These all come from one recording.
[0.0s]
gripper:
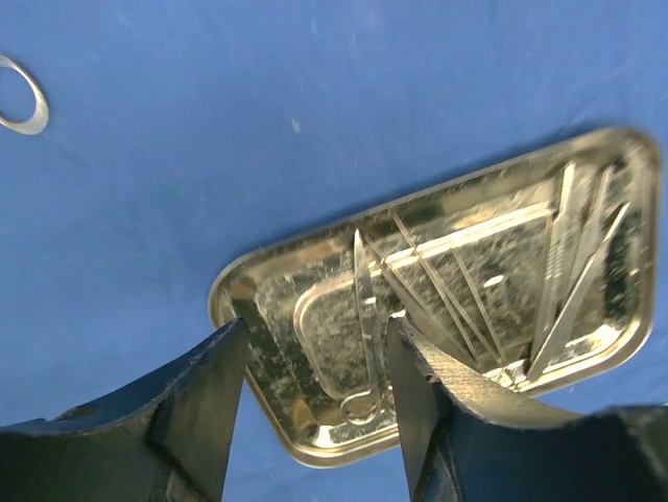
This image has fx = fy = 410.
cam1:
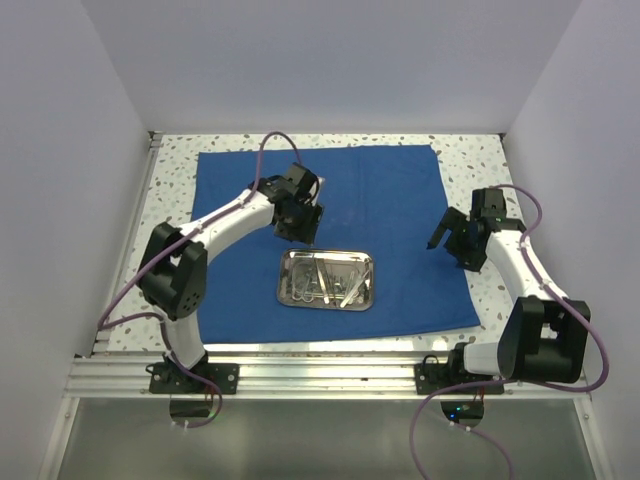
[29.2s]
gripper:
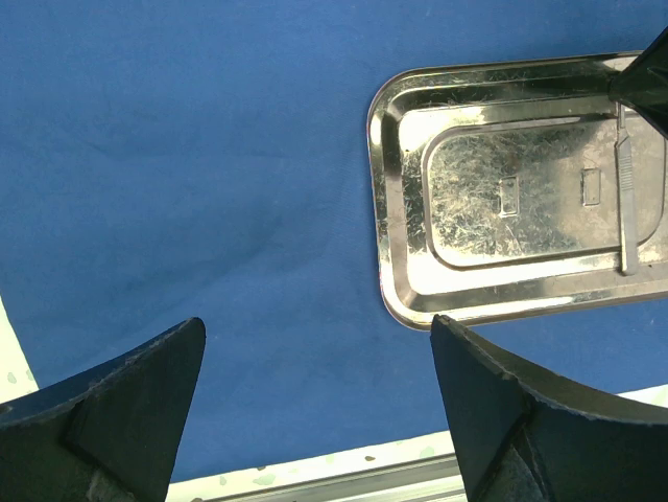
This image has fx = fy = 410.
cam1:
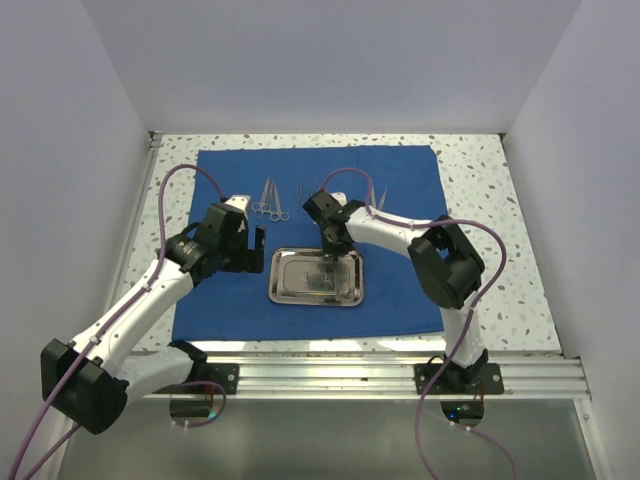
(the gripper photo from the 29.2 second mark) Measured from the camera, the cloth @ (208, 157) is 9.6 inches away.
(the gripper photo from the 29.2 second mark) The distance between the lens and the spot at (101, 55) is 8.9 inches.
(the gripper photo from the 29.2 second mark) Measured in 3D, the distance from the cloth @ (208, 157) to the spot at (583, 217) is 9.9 inches.
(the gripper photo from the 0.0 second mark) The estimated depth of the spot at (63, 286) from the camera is 7.8 inches.
